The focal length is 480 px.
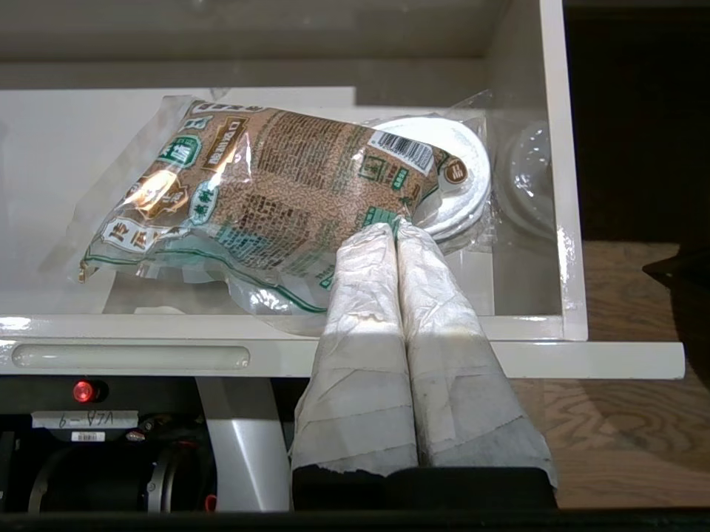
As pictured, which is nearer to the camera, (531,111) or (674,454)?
(531,111)

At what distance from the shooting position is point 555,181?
26.1 centimetres

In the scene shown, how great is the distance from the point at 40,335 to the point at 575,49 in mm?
970

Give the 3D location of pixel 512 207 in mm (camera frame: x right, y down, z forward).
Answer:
(98, -37, 302)

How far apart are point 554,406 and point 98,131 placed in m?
0.744

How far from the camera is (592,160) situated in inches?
33.08

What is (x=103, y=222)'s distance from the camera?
0.863ft

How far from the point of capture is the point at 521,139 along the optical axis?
11.74 inches

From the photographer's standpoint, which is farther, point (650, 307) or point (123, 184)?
point (650, 307)

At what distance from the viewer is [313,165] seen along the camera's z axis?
0.266 m

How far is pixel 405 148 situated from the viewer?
26.9 cm

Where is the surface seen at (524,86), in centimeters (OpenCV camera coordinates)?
(10.3, -10.9, 29.5)

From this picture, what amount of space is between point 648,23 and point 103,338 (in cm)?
106.3

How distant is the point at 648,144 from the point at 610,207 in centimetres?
14.0

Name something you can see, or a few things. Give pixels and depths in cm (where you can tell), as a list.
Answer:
- food packet (261,191): 26.8 cm
- clear plastic lid (464,152)

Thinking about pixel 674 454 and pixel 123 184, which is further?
pixel 674 454

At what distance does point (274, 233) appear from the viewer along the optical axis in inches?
10.54

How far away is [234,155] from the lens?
26.8cm
